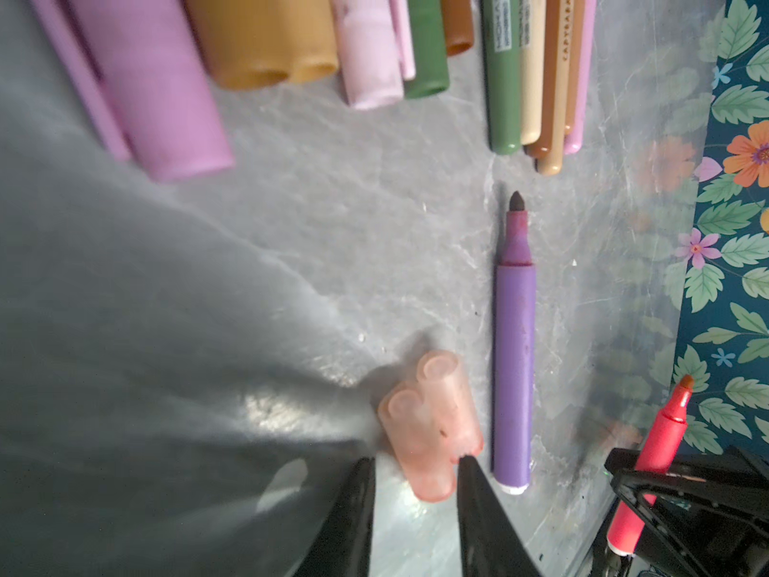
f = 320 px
Q1. The purple marker at x=515, y=283: nearer than 5 centimeters to the end effector's fingertips?
A1. no

Q2. Estimate how far the red pen sits to the left or right of the gripper tips. In centimeters, please.
A2. right by 15.1 centimeters

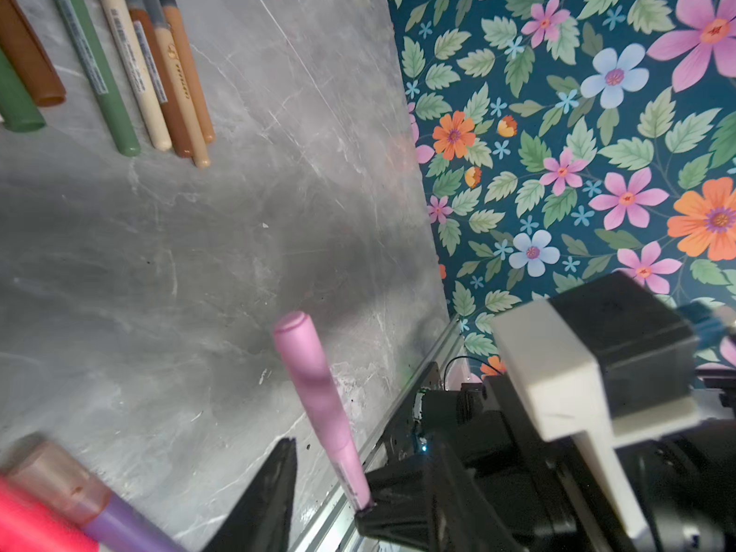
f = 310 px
Q3. The green pen at x=85, y=49: nearer than 40 centimeters to the end effector's fingertips?
A3. yes

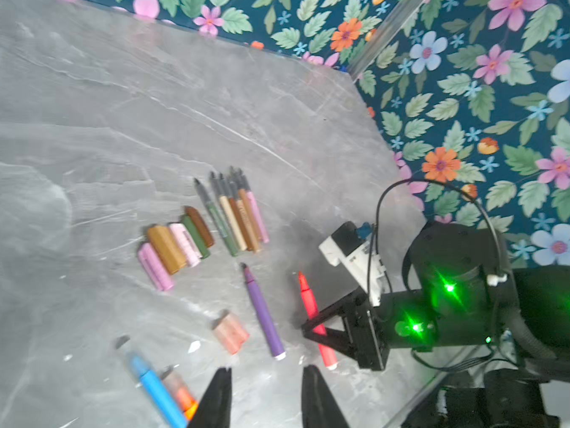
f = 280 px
Q4. The red pen at x=312, y=299: nearer than 20 centimeters to the end effector's fingertips?
A4. no

